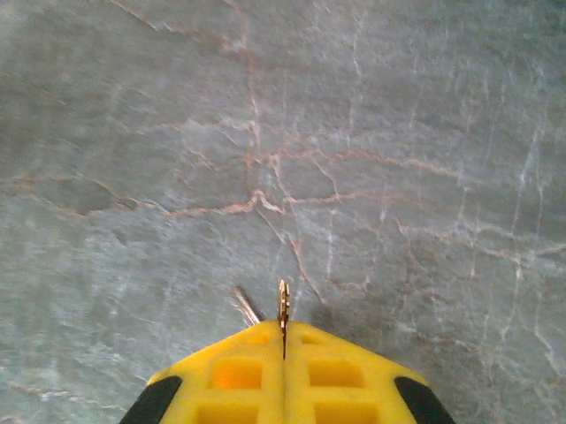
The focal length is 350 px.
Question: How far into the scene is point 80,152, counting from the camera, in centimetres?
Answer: Maybe 15.9 centimetres.

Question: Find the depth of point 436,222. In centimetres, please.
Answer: It's 11.0 centimetres away.

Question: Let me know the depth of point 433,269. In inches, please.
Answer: That's 4.2 inches.

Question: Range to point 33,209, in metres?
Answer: Somewhere near 0.161 metres.

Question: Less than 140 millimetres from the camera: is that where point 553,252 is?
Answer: Yep.

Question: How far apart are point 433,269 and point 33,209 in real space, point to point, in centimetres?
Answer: I get 17.5 centimetres.

